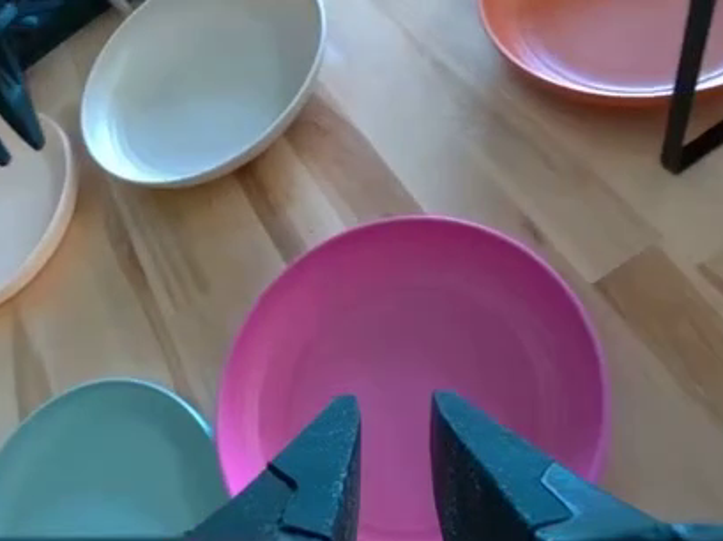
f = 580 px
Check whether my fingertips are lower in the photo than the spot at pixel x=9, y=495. No.
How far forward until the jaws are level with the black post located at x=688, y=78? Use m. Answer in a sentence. The approach depth from the fingertips to the black post located at x=688, y=78 is about 0.174 metres.
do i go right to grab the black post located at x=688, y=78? yes
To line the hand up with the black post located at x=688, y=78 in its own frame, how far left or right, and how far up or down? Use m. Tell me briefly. Go 0.141 metres to the right and 0.067 metres up.
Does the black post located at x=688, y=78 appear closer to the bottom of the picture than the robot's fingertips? No.
